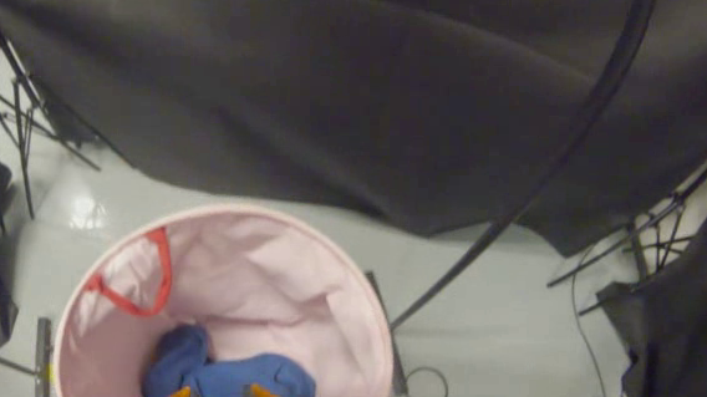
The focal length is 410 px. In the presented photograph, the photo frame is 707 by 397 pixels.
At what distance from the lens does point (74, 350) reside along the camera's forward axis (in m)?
0.307

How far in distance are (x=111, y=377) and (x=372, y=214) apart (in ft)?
2.573

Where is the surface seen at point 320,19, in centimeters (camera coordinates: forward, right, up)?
(55.7, -2.8, 31.1)

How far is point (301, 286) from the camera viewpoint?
51.1 centimetres

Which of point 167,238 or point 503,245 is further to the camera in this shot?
point 503,245

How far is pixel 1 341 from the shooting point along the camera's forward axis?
571 millimetres

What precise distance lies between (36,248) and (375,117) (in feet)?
2.861

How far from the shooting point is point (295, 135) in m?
0.780

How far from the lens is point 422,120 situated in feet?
2.327

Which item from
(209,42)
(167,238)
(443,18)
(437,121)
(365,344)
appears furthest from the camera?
(437,121)

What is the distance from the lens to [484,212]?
0.921m

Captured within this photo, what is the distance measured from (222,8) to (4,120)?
2.337ft

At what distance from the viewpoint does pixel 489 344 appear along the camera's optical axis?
3.164 ft

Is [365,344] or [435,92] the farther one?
[435,92]

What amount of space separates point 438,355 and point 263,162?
26.62 inches

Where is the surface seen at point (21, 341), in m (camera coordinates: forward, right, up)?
(0.601, -0.721, -0.368)

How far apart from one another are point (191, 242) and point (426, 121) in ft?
1.569

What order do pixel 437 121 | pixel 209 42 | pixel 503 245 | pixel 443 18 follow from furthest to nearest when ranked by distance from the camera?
pixel 503 245, pixel 437 121, pixel 209 42, pixel 443 18

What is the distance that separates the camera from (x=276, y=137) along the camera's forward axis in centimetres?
78.7

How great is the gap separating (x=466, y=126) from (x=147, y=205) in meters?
0.771

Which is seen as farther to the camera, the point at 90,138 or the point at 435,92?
the point at 90,138

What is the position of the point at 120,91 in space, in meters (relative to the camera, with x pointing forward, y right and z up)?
(0.688, -0.457, 0.267)

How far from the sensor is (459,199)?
2.938 feet
